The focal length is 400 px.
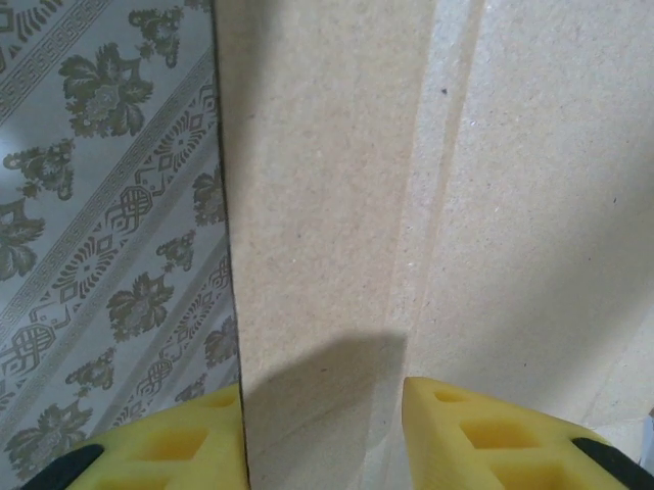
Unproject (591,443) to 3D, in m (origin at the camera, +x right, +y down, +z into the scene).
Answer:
(0.040, 0.031, 0.061)

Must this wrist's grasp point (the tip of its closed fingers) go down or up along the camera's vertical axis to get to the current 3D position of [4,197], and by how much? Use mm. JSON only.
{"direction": "up", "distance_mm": 68}

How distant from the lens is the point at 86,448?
0.063 metres

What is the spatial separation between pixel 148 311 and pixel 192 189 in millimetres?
130

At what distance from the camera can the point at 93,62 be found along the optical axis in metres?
0.283

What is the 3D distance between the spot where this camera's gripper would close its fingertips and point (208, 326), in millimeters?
407

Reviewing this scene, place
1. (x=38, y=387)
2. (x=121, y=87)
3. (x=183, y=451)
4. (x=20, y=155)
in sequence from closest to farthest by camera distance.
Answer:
(x=183, y=451) < (x=20, y=155) < (x=121, y=87) < (x=38, y=387)

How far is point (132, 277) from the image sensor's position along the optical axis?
1.203 ft

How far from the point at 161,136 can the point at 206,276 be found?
0.161 metres

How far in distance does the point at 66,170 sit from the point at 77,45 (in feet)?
0.288

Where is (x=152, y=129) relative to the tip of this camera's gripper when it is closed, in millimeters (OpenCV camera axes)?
(-150, -133, 241)

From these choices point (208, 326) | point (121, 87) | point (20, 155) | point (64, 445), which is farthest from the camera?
point (208, 326)

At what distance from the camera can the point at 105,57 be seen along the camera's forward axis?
11.32 inches

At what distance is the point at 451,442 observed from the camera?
0.063 metres

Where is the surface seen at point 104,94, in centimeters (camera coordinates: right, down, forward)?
(-16.8, -11.2, 29.5)

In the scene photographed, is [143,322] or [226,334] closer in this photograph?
[143,322]

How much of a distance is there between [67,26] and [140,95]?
0.209ft

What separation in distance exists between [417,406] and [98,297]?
1.137 ft

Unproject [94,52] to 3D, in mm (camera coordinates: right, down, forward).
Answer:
(-168, -137, 281)

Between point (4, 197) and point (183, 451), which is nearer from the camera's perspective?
point (183, 451)

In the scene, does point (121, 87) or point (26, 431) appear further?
point (26, 431)

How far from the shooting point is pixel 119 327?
1.223 ft

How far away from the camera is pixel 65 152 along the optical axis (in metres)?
0.288

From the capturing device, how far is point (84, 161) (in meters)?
0.300

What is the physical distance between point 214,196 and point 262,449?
36.3 cm

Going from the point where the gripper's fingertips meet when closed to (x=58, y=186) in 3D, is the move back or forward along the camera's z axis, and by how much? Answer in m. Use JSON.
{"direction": "forward", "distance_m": 0.199}

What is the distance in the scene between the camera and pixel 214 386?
514 millimetres
